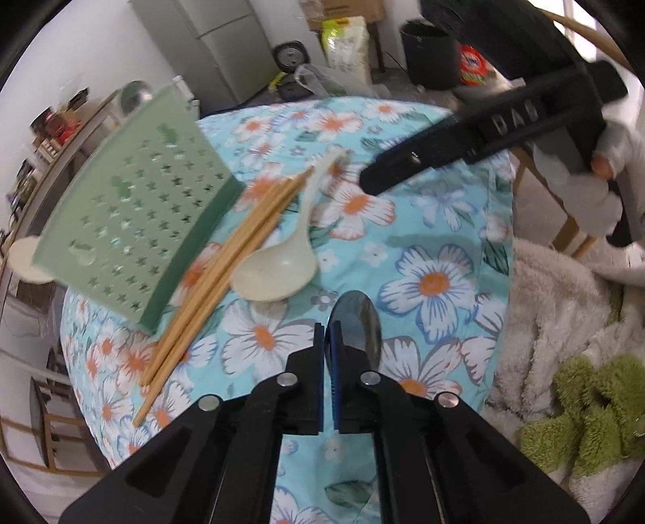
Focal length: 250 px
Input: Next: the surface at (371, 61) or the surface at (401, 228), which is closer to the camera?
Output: the surface at (401, 228)
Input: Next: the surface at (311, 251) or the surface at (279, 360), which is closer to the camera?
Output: the surface at (279, 360)
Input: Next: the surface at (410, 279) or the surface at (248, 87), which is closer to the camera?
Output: the surface at (410, 279)
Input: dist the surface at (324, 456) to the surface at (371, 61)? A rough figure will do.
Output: ~210 centimetres
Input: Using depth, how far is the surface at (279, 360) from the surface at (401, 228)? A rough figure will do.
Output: ~13 centimetres
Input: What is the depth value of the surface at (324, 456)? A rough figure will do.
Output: ~12 centimetres
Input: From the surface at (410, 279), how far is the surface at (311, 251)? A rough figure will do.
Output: ~7 centimetres
